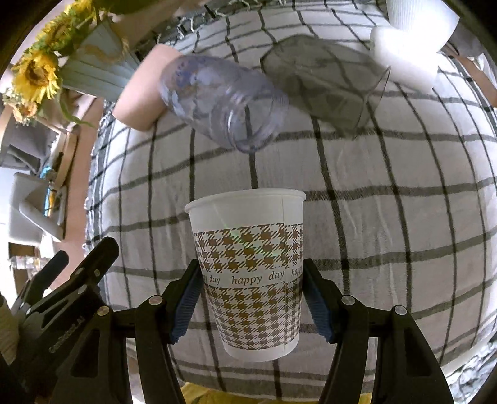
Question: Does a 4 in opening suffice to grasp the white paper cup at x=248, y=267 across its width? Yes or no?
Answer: yes

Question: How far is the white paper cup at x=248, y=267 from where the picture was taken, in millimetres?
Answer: Estimated at 81 mm.

